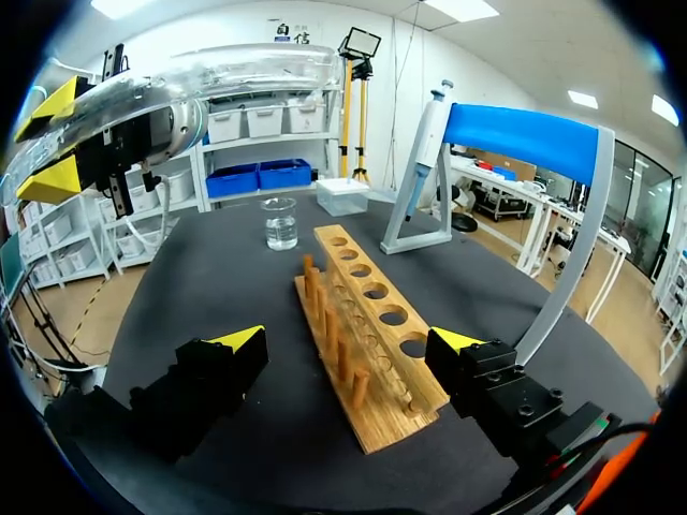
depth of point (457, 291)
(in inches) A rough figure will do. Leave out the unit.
12

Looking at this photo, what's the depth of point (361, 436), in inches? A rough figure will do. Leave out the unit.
5

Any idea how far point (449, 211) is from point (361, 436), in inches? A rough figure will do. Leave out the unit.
16

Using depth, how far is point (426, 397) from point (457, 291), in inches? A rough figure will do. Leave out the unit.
9

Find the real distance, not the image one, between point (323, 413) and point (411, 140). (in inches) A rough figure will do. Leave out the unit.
114

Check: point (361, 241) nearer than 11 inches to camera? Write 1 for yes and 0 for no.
0

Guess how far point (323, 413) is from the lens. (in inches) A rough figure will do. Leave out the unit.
6

